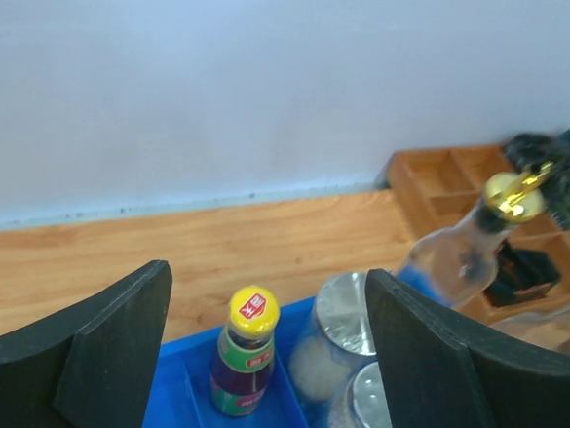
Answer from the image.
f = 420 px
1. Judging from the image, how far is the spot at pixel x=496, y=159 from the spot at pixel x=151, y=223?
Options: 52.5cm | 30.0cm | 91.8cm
52.5cm
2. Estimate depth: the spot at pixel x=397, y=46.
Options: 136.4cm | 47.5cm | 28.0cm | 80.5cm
47.5cm
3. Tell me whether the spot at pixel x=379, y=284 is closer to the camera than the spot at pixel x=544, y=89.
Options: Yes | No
Yes
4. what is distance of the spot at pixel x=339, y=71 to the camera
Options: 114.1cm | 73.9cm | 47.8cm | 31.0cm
47.8cm
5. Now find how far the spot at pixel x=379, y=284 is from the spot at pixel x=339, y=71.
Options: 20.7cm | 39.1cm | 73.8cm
39.1cm
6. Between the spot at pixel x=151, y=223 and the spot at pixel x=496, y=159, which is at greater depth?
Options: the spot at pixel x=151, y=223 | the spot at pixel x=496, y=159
the spot at pixel x=496, y=159
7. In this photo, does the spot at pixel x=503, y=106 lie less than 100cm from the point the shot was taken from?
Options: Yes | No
Yes
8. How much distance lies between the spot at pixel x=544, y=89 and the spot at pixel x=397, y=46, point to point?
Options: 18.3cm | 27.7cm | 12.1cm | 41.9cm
27.7cm
